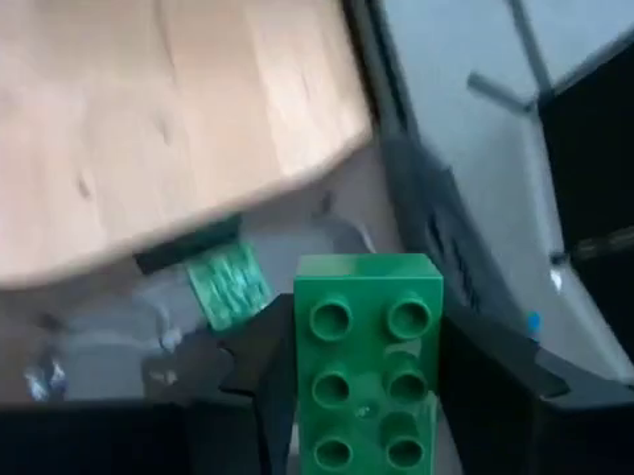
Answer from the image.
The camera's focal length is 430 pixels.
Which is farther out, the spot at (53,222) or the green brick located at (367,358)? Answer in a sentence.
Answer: Of the spot at (53,222) and the green brick located at (367,358), the one sitting further away is the spot at (53,222).
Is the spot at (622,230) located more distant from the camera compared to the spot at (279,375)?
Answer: yes
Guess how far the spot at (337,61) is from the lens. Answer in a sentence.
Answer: Looking through the camera, the spot at (337,61) is about 278 mm away.
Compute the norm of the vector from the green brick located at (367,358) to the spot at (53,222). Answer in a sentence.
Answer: The distance from the green brick located at (367,358) to the spot at (53,222) is 189 mm.
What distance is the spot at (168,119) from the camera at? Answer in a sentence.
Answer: From the lens, the spot at (168,119) is about 239 mm away.
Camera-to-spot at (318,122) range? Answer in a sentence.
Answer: Along the camera's viewing axis, the spot at (318,122) is 264 mm out.
